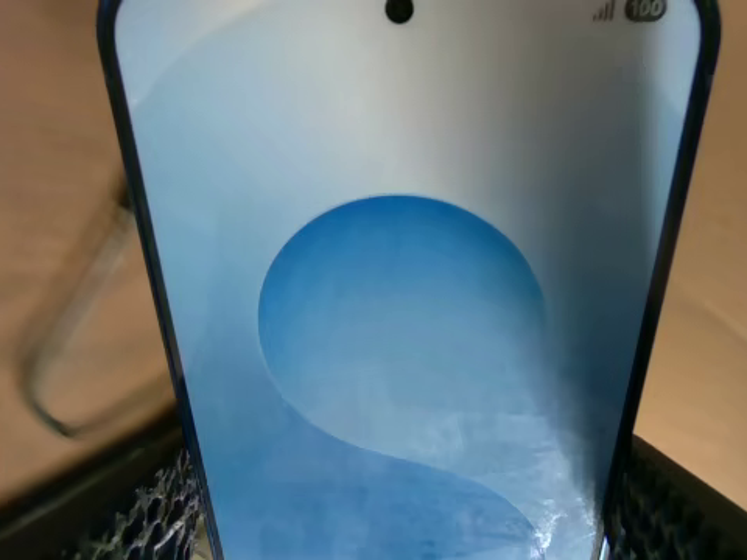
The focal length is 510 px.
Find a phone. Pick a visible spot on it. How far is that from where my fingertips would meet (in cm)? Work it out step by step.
Where the fingertips would meet: at (404, 459), depth ≈ 9.5 cm
Phone: at (408, 161), depth ≈ 7.0 cm
Ahead = object depth - fingertip depth = 7.0 - 9.5 = -2.5 cm
Right of the fingertips ≈ 0.1 cm
Down from the fingertips ≈ -5.0 cm
Distance = √(ahead² + right² + down²) = √((-2.5)² + 0.1² + (-5.0)²) = 5.6 cm
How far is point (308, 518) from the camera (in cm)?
9.5
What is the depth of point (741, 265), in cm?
80.3
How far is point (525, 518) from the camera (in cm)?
9.2
